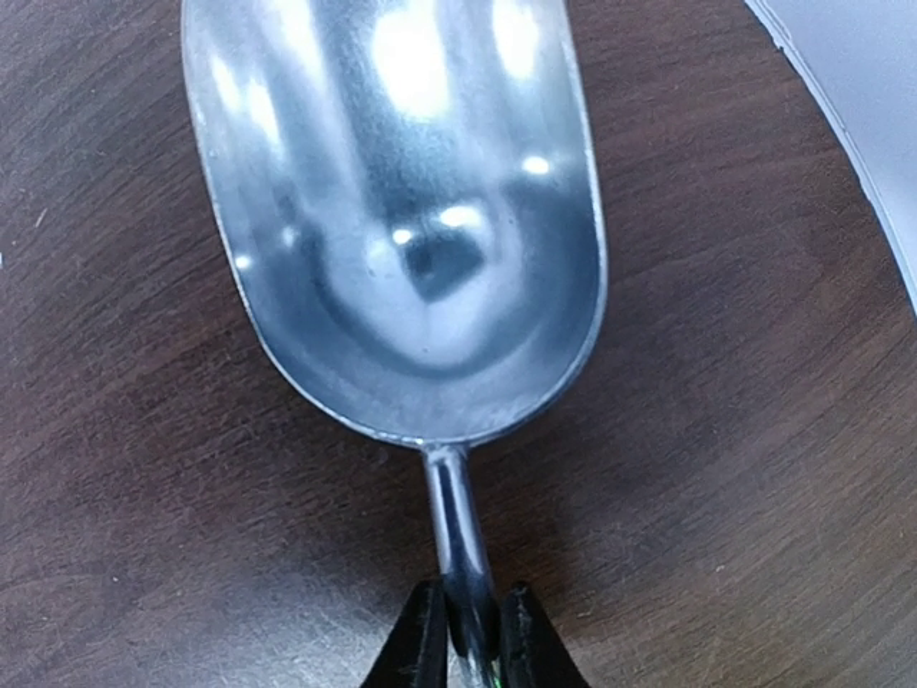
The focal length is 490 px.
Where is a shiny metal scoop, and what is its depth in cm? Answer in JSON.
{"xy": [396, 146], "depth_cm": 9.5}
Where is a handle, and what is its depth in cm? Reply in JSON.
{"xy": [473, 608], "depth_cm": 8.2}
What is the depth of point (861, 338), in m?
0.107
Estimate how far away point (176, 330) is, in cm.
10.5
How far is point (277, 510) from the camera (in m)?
0.104
